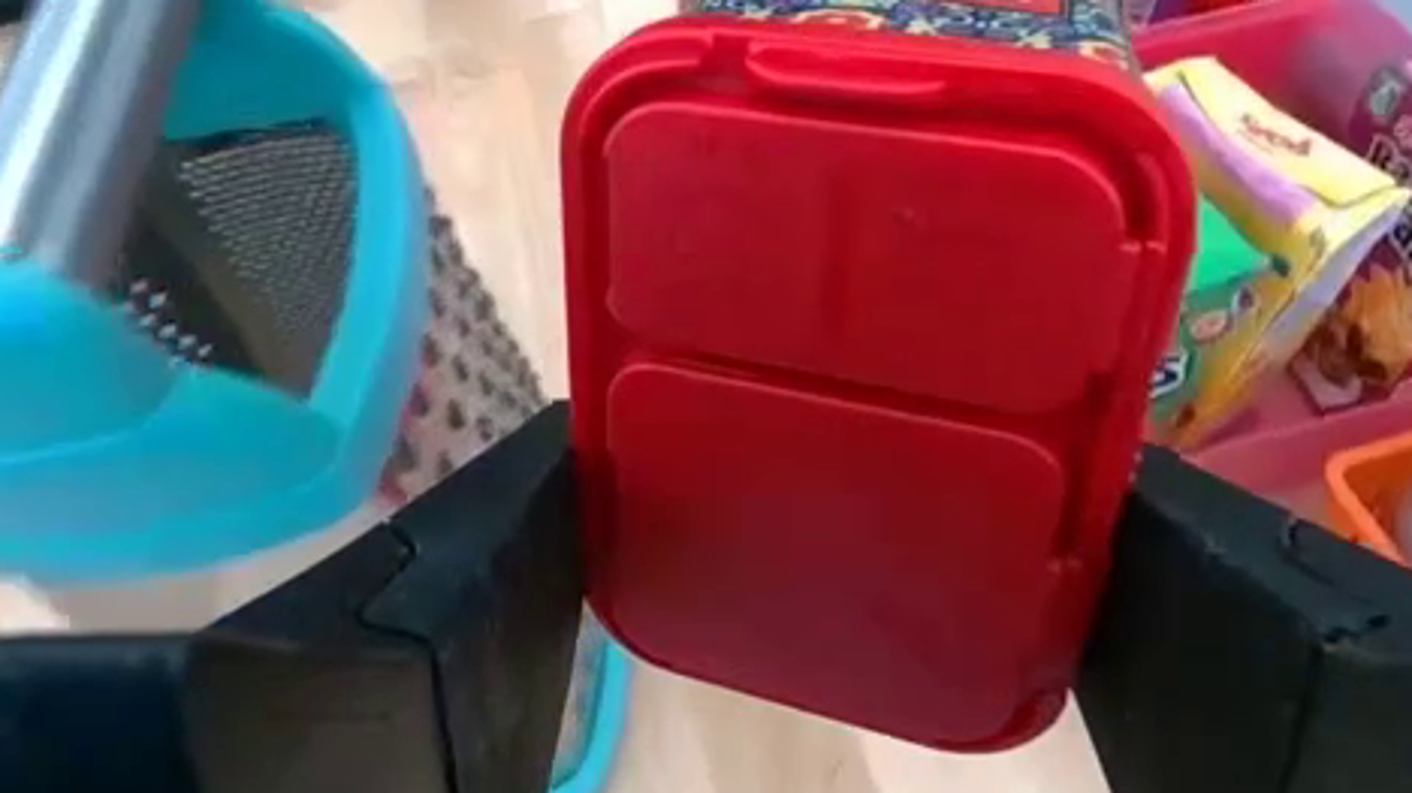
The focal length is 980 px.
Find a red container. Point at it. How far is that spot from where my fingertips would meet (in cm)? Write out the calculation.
Where the fingertips would meet: at (796, 435), depth ~ 10.9 cm
Red container: at (864, 375), depth ~ 7.8 cm
Ahead = object depth - fingertip depth = 7.8 - 10.9 = -3.1 cm
Right of the fingertips ~ 0.2 cm
Down from the fingertips ~ -1.0 cm
Total distance = sqrt(ahead**2 + right**2 + down**2) = sqrt((-3.1)**2 + 0.2**2 + (-1.0)**2) = 3.3 cm
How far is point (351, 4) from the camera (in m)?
0.58
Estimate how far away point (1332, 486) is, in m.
0.28
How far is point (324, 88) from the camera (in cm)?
21.7
